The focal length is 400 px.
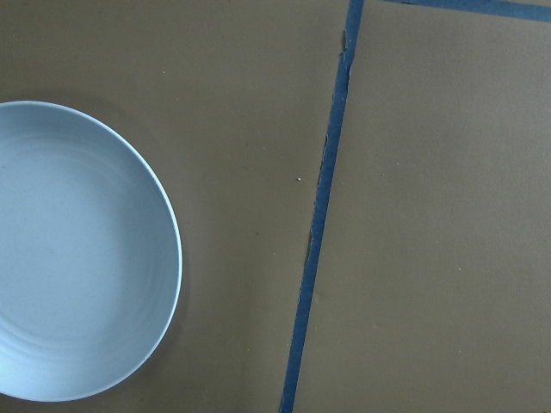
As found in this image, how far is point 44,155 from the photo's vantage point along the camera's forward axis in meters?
0.30

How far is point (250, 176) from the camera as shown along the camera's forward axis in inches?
11.83

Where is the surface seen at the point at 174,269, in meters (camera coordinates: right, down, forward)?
(-0.076, 0.049, 0.299)

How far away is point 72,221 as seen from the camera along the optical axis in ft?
1.01

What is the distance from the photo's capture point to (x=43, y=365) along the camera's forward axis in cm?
31.1

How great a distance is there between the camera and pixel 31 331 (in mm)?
315

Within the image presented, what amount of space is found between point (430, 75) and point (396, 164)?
0.220 ft

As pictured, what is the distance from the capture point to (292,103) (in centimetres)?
29.2

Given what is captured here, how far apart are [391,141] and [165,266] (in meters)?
0.19

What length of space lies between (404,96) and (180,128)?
0.17m

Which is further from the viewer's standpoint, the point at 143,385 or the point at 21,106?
the point at 143,385

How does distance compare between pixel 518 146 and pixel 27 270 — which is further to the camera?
pixel 27 270

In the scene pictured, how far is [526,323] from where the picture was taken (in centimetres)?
29.5

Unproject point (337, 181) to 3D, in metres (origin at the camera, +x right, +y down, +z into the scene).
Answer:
(0.046, -0.017, 0.296)

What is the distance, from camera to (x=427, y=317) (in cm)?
30.0

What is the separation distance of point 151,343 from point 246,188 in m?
0.14

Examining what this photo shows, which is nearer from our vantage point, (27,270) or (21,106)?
(21,106)

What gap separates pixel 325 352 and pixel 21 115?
11.31 inches

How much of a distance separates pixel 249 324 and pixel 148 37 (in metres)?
0.23

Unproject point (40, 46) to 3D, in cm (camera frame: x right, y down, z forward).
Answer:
(-18.1, -12.1, 30.3)

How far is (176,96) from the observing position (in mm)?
299
